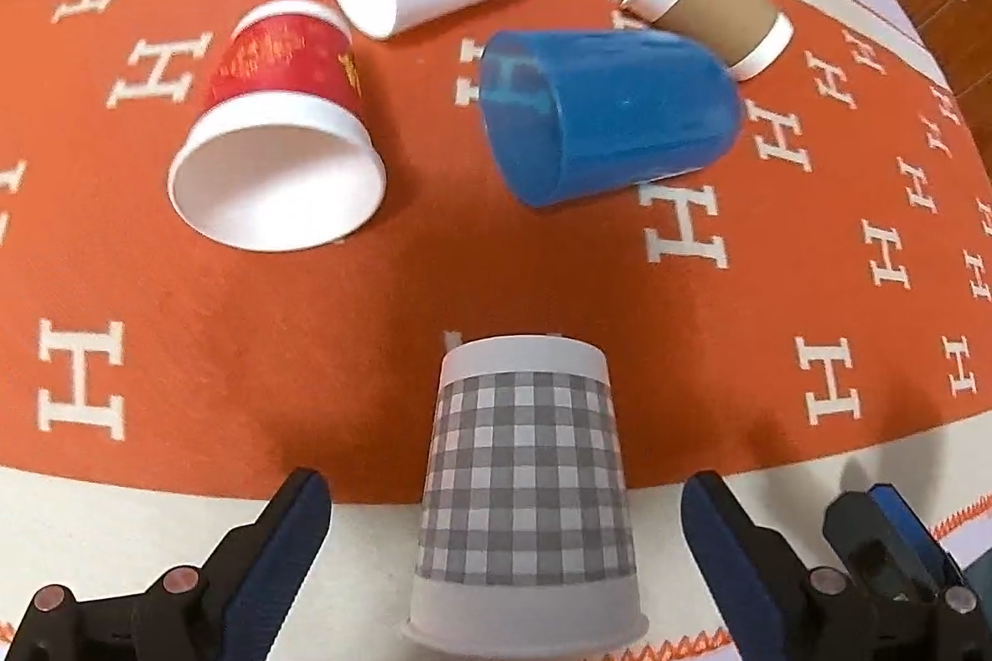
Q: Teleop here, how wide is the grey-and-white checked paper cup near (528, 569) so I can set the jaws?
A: That'd be about 57 millimeters.
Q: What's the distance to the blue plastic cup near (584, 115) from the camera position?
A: Its depth is about 165 millimeters.
